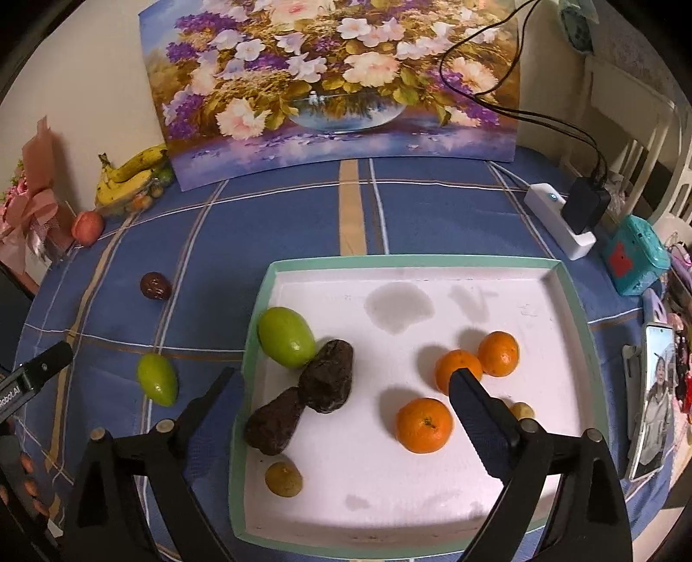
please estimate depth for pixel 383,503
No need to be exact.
14 cm
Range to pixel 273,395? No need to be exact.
19 cm
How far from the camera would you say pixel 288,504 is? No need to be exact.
15 cm
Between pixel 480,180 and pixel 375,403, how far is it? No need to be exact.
33 cm
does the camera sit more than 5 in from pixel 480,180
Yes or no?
Yes
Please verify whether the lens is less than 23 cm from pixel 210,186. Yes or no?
No
